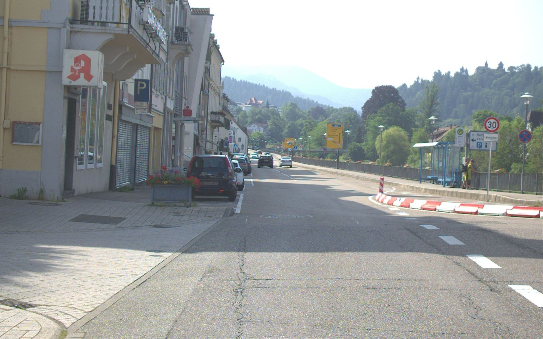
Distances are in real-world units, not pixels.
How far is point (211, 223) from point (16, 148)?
18.8 ft

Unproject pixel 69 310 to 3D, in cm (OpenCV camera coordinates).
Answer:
(-187, 134, 905)

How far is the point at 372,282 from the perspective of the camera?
10837 millimetres

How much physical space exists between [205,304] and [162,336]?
153 cm

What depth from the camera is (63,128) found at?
2220 centimetres

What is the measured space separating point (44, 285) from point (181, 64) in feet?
145

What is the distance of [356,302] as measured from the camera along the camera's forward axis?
951cm

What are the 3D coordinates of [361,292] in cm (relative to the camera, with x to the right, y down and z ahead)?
(96, 132, 1017)

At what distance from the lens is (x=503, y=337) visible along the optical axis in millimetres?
7890

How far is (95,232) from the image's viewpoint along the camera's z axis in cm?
1638

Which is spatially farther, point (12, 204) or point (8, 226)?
point (12, 204)

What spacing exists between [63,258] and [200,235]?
4347 millimetres

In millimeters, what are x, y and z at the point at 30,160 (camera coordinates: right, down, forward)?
(-5508, -130, 22293)

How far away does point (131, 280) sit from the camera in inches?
433

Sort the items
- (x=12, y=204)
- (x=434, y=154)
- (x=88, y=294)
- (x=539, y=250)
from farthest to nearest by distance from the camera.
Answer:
(x=434, y=154) > (x=12, y=204) > (x=539, y=250) > (x=88, y=294)

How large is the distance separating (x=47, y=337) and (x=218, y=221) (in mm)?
12002

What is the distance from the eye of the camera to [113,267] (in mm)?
12125

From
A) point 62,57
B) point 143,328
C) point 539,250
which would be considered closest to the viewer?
point 143,328

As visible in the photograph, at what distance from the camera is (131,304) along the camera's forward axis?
9.43m

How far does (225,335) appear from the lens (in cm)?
779

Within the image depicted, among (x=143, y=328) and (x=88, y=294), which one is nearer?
(x=143, y=328)

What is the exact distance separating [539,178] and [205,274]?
31.9 meters

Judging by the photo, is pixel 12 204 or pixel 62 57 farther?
pixel 62 57
